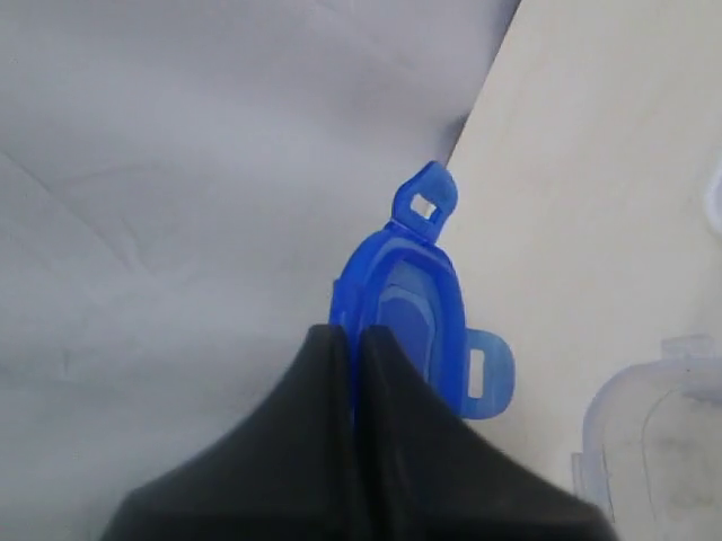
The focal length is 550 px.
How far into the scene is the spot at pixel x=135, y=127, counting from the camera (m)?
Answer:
0.38 m from the camera.
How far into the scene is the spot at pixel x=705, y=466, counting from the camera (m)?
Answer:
0.31 m from the camera.
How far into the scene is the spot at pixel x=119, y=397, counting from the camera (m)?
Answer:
0.43 m from the camera.
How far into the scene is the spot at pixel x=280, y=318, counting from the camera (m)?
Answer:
0.49 m from the camera.
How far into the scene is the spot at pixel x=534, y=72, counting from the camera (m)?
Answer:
0.48 m from the camera.
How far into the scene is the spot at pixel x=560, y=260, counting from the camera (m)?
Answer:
0.41 m from the camera.
